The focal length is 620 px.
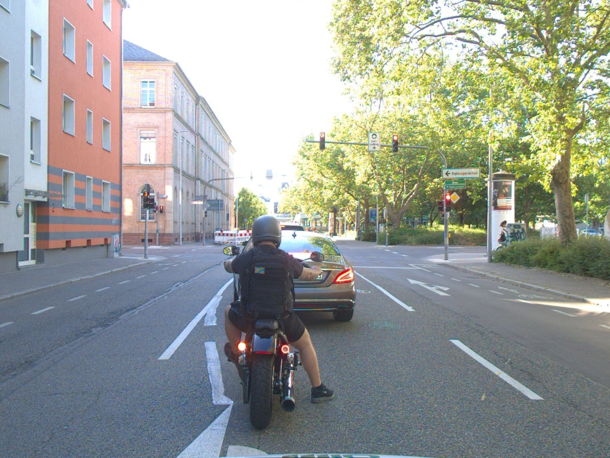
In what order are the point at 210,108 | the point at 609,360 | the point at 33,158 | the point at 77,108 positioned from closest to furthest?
the point at 609,360
the point at 33,158
the point at 77,108
the point at 210,108

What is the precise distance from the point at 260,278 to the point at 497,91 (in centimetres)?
2336

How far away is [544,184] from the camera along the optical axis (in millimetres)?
26580

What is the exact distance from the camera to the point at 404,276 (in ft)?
66.1

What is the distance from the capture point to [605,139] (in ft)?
70.0

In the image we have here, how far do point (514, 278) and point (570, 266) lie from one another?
2104mm

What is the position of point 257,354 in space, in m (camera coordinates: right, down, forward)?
(-0.34, 0.86, 4.43)

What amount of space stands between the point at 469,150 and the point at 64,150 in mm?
35626

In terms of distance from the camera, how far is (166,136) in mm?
47948

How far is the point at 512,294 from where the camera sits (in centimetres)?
1516

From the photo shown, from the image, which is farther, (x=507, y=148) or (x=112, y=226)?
(x=507, y=148)

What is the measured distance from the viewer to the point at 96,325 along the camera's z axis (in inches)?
390

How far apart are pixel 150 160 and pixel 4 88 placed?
98.0 feet

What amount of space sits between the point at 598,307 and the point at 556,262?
8.14 metres

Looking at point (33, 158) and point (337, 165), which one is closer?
point (33, 158)

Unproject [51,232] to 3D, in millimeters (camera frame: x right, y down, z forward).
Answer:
(-9052, 126, 21868)

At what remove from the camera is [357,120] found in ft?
174

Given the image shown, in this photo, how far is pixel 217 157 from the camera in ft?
249

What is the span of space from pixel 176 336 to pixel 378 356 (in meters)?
3.06

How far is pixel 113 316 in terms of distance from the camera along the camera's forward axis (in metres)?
10.8

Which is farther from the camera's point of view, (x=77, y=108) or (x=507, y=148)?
(x=507, y=148)

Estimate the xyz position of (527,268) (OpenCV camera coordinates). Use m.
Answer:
(7.98, 1.35, 22.24)

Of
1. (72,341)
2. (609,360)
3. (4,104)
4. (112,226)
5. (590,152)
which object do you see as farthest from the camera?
(112,226)
